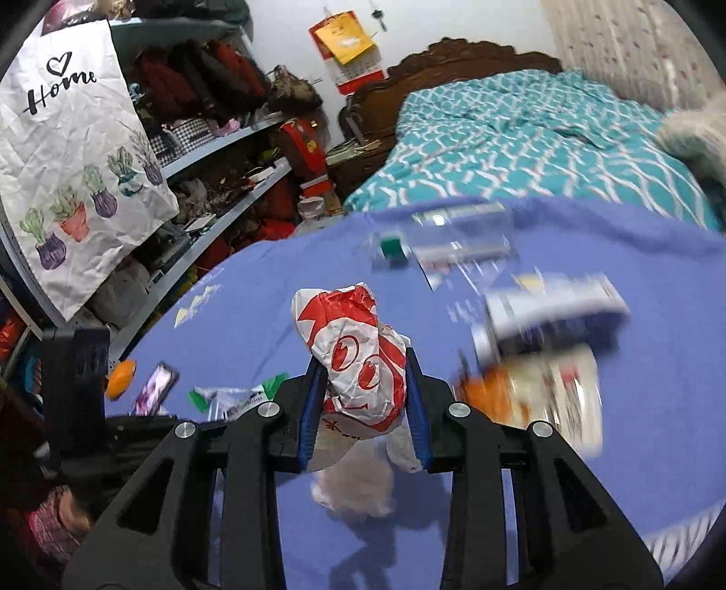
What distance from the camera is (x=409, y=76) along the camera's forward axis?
150.8 cm

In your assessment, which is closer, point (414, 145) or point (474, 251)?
point (474, 251)

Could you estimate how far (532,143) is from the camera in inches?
25.59

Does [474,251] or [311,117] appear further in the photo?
[311,117]

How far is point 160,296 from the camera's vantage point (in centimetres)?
84.6

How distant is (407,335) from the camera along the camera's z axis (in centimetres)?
28.1

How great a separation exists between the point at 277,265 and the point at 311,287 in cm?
14.3

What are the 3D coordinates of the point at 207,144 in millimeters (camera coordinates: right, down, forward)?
(-831, -790, 1173)

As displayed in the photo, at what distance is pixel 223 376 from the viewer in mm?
318

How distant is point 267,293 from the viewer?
0.451 metres

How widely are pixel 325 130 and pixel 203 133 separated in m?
1.020

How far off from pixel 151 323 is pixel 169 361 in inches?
23.93

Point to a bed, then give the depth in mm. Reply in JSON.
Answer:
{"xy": [521, 135], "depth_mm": 722}

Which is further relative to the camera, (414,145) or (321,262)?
(414,145)

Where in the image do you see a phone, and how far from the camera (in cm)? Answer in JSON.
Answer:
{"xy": [154, 390], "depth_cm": 34.2}

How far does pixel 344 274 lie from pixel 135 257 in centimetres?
96.7

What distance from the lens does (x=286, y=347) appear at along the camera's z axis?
1.062 feet

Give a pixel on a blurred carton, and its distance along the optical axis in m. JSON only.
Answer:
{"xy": [553, 312], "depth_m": 0.174}

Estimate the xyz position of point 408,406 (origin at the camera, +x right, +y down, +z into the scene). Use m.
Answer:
(0.017, 0.042, 0.096)

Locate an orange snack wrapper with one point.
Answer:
[536,395]

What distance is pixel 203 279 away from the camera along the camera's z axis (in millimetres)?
619

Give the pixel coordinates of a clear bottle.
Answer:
[435,240]
